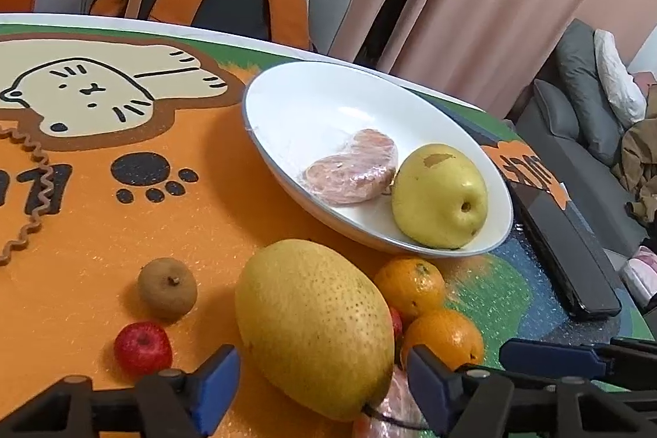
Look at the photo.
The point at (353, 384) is 44 millimeters above the table.
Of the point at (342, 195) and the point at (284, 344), the point at (284, 344) is higher.
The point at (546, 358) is 42 millimeters above the table.
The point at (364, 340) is 53 millimeters above the table.
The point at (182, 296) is 19 millimeters above the table.
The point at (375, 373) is 47 millimeters above the table.
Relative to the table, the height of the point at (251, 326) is 35 millimeters.
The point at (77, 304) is 0 millimeters above the table.
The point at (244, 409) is 0 millimeters above the table.
